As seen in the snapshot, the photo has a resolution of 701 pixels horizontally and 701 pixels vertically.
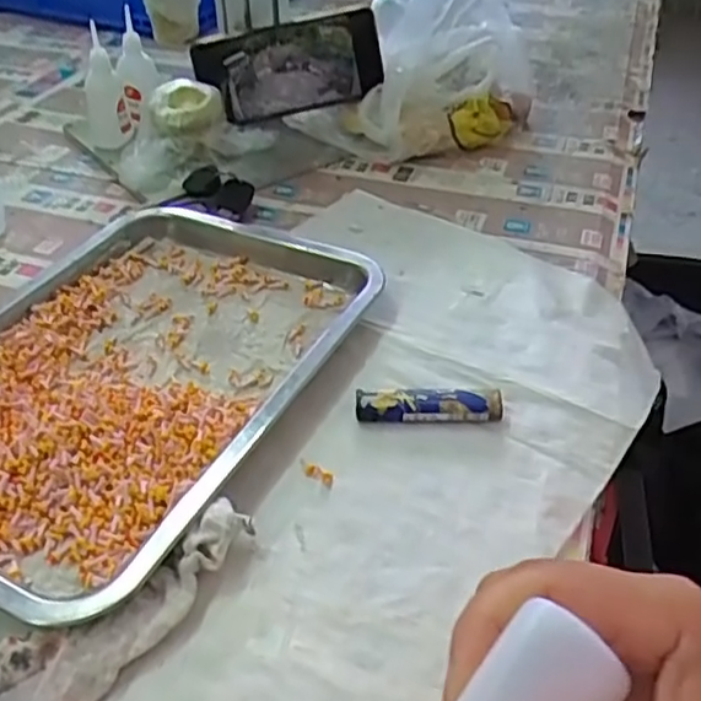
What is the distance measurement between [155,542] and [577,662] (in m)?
0.212

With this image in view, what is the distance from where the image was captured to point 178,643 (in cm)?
33.3

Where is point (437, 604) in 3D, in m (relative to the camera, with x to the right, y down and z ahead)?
(0.039, 0.113, 0.352)

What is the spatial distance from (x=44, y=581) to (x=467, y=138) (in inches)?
19.74

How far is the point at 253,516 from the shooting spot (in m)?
0.386

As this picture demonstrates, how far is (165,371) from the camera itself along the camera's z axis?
1.539ft

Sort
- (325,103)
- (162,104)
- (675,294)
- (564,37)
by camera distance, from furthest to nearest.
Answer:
1. (564,37)
2. (675,294)
3. (325,103)
4. (162,104)

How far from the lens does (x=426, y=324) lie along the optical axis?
0.506 metres

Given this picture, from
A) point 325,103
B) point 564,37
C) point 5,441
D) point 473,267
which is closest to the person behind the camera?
point 5,441

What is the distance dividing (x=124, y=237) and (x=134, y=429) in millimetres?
208

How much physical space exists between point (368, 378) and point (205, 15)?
46.7 cm

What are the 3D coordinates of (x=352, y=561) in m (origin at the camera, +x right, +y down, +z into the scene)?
(0.001, 0.099, 0.368)

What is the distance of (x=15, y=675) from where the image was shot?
0.313m

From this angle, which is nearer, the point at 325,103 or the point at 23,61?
the point at 325,103

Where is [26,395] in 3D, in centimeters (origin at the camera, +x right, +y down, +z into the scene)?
(-18.2, 2.5, 43.8)

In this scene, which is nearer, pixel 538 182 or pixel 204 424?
pixel 204 424

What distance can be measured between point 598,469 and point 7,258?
16.93 inches

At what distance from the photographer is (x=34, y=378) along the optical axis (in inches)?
17.91

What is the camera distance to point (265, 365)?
18.58 inches

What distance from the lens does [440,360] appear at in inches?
18.82

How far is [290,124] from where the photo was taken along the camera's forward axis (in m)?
0.718

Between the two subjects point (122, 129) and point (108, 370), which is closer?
point (108, 370)
